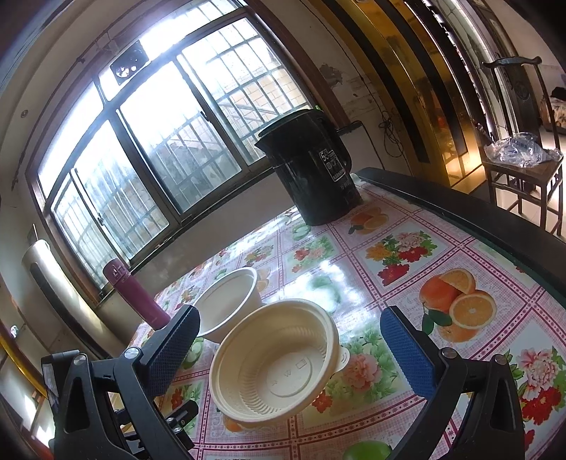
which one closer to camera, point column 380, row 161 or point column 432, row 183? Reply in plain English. Point column 432, row 183 sits closer.
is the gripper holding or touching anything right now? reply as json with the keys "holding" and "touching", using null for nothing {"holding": null, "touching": null}
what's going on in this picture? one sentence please a gripper with two dark fingers is open over a table with a fruit and flower print cover, with two pale bowls, a dark kettle-like container and a purple bottle near a window.
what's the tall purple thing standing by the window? a purple bottle
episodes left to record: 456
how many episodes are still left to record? there are 456 episodes left to record.
